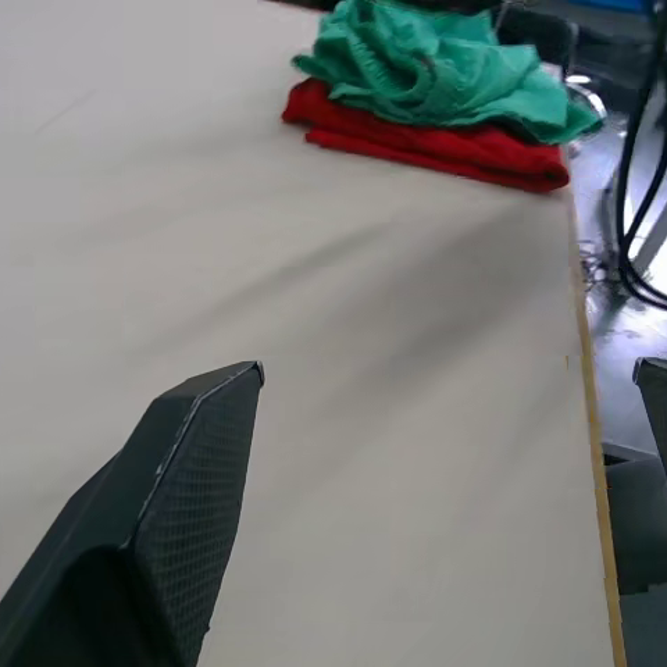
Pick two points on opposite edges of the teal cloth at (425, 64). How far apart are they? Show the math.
Real span ~ 20.7 cm
Endpoints: (313, 49), (561, 83)
Apparent span = sqrt((561 - 313)**2 + (83 - 49)**2) = 250 px
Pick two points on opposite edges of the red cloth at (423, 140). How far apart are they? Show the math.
Real span ~ 22.1 cm
Endpoints: (288, 105), (569, 178)
Apparent span = sqrt((569 - 288)**2 + (178 - 105)**2) = 290 px
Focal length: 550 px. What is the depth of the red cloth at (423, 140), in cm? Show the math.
Distance = focal length * real span / apparent span = 550 * 22.1 / 290 = 41.9 cm
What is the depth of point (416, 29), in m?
0.41
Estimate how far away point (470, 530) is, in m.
0.20
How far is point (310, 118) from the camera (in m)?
0.42
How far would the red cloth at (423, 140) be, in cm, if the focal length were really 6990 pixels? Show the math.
Distance = focal length * real span / apparent span = 6990 * 22.1 / 290 = 532.7 cm
